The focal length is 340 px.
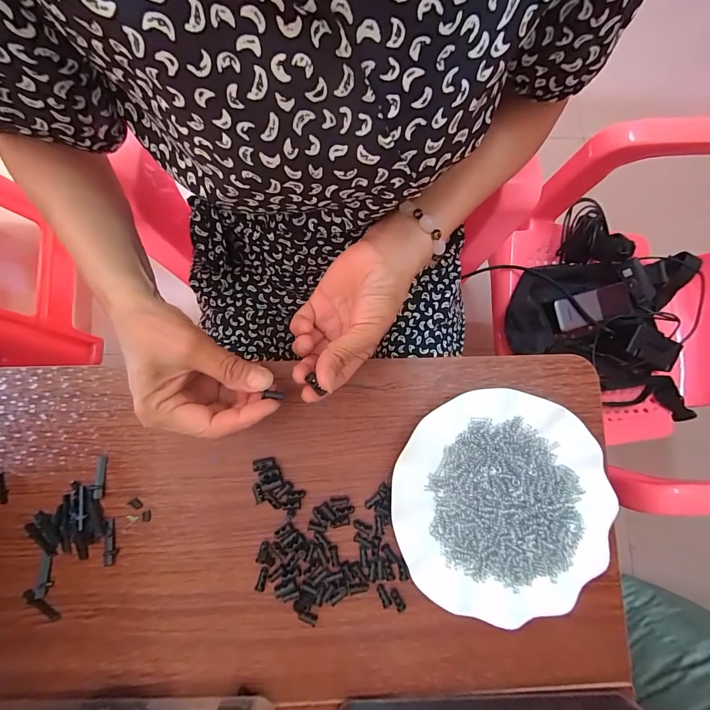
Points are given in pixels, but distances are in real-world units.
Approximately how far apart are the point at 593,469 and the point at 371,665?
0.846ft

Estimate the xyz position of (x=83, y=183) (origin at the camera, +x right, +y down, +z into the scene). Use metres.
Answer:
(-0.227, -0.143, 0.283)

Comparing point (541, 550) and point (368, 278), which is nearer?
point (368, 278)

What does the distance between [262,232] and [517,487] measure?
33.6cm

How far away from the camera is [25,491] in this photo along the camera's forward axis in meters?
0.297

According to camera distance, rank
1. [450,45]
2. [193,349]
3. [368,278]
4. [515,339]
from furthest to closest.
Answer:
[515,339] → [368,278] → [193,349] → [450,45]

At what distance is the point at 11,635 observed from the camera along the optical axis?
0.934ft

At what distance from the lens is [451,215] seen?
0.915 ft

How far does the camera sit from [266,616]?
11.50 inches

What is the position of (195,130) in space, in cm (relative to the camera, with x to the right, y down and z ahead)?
(-8.9, -12.5, 18.8)

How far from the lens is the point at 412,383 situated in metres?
0.321

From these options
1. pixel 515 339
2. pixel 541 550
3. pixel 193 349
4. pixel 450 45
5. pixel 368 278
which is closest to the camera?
pixel 450 45

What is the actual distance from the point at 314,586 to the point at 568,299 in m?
0.529

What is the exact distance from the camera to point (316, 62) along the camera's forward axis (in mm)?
167

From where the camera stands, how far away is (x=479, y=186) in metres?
0.293

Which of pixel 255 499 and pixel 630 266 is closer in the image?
pixel 255 499

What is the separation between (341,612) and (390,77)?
0.386 m

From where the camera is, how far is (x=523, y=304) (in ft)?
1.780

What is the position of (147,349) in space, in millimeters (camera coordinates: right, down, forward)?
(-136, -4, 222)

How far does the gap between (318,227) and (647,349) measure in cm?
51.8

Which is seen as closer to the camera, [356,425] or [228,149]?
[228,149]

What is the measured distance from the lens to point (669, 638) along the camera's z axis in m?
0.661

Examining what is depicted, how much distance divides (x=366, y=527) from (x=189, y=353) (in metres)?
0.210
